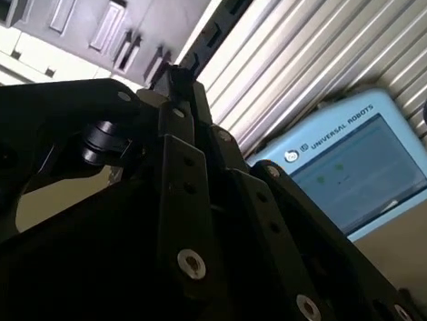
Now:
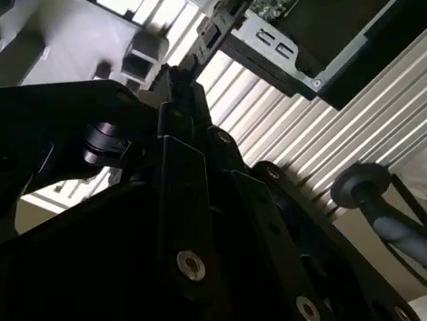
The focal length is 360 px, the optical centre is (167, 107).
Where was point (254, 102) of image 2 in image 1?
out of view
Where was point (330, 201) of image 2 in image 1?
[421, 122]
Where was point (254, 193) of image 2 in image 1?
on the gripper
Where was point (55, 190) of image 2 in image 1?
hidden
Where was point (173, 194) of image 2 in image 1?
on the gripper
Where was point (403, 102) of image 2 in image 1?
out of view
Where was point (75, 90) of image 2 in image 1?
on the gripper
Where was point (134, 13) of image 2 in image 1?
out of view
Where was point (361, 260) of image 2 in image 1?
on the gripper
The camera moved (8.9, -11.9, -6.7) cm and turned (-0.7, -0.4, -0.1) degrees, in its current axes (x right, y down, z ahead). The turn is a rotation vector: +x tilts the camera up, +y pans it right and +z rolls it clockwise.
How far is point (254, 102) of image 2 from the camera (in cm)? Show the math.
Same point in image 1: out of view, so can't triangulate
Depth ~ 42.7 cm
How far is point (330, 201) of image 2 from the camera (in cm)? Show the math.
Same point in image 1: (421, 122)
Lens distortion: small
Without the rotation = (421, 122) rotated by (0.7, 0.4, 0.1) degrees = (425, 118)
Parallax in x = 425 - 330 = 95 px
Pixels from centre = 425 - 167 = 258 px
Depth = (focal length * move right - pixels from centre * move ahead) / parallax = (360 * 8.9 - 258 * (-6.7)) / 95 = (3204 - (-1728.6)) / 95 = 4932.6 / 95 = 51.9 cm
